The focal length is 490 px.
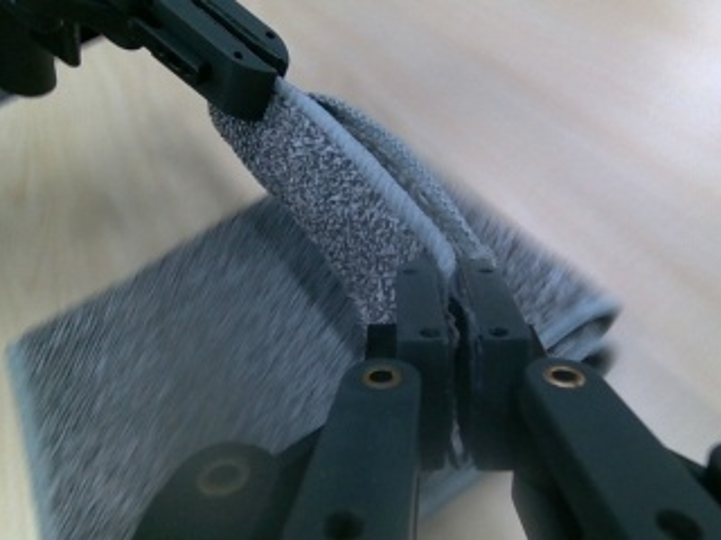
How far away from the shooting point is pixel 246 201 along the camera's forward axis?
0.24 metres

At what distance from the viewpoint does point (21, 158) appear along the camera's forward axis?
1.047 ft

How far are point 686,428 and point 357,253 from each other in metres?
0.11

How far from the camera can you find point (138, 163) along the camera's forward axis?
0.932ft

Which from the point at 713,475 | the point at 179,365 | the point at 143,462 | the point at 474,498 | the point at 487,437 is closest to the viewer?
the point at 713,475

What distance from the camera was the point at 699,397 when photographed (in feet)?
0.45

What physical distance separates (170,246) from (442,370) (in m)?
0.19

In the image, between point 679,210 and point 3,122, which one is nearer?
point 679,210

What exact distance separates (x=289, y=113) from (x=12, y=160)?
250 millimetres

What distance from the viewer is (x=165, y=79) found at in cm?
33.6

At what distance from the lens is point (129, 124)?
1.022ft

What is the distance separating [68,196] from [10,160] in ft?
0.24

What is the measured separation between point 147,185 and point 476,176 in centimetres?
17.3

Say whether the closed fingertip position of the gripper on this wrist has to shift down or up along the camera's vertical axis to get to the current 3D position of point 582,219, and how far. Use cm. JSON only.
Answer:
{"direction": "up", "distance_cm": 2.6}

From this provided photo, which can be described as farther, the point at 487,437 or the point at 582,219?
the point at 582,219

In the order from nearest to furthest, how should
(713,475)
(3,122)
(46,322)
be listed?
(713,475) → (46,322) → (3,122)

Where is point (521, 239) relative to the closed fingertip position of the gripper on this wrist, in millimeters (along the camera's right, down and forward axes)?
(44, -18, 75)

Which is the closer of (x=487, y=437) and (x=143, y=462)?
(x=487, y=437)

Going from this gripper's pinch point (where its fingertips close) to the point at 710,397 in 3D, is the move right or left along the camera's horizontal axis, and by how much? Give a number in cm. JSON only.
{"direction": "right", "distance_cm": 8.6}

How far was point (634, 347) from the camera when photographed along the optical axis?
15.2 cm

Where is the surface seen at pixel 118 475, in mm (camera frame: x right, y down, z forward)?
(-80, 69, 170)

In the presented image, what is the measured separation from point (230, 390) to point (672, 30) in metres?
0.27

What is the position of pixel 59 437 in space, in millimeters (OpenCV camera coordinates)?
(-109, 61, 187)

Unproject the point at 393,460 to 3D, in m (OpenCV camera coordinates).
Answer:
(0.004, 0.021, 0.053)

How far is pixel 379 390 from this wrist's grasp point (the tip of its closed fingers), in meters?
0.05

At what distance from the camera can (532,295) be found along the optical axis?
0.17 meters

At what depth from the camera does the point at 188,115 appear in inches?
11.90
